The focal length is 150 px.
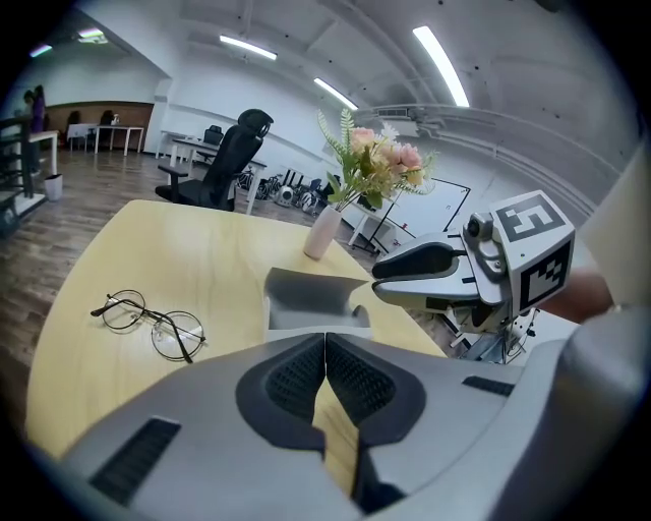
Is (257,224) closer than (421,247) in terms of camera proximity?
No

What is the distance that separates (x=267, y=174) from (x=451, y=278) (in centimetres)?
542.3

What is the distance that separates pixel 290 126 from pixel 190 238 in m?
5.362

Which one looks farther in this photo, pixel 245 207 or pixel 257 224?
pixel 245 207

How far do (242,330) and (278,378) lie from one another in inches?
5.27

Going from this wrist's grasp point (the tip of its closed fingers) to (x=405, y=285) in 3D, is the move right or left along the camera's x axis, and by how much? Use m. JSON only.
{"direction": "right", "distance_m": 0.072}

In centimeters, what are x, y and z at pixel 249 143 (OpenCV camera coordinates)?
(-54.4, -81.9, 89.1)

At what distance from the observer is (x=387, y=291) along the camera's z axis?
155mm

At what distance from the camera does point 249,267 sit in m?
0.258

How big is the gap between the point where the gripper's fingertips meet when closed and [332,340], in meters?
0.016

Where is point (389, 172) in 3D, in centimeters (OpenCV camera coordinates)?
(10.2, -14.0, 22.2)

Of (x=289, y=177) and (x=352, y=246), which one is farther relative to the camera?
(x=289, y=177)

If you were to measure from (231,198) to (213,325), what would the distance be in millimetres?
1286

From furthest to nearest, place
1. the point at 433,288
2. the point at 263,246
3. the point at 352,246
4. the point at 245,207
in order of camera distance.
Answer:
the point at 352,246, the point at 245,207, the point at 263,246, the point at 433,288

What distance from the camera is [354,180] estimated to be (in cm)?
26.1

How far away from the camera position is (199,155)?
3.162 meters

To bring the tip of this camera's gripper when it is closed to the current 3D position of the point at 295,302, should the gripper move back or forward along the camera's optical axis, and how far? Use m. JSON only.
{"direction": "forward", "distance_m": 0.117}

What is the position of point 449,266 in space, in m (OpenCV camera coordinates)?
(0.150, 0.009, 0.160)

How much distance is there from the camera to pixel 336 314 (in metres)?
0.244

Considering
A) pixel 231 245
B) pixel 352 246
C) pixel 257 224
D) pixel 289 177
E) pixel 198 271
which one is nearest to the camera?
pixel 198 271

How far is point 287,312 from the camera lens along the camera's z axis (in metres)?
0.210

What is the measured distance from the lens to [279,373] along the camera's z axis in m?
0.060

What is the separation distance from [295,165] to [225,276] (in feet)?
17.640

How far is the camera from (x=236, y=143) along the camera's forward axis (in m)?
0.780

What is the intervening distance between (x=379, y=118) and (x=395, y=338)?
493.9 cm

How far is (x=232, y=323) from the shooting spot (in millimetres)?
164

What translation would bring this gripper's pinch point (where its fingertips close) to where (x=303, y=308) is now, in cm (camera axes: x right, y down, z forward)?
(-4.2, 2.3, 11.7)
